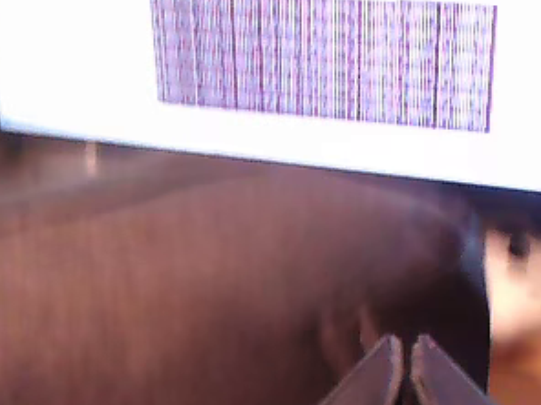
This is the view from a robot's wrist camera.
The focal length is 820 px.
From the camera's viewpoint, the farther of the spot at (52, 33) and the spot at (510, 174) is the spot at (52, 33).
Weighing the spot at (167, 126) against the spot at (510, 6) for camera distance, the nearer is the spot at (510, 6).
Seen from the camera, the spot at (465, 183) lies at a depth of 614 mm.
The picture puts the spot at (501, 285) at a depth of 626 mm.
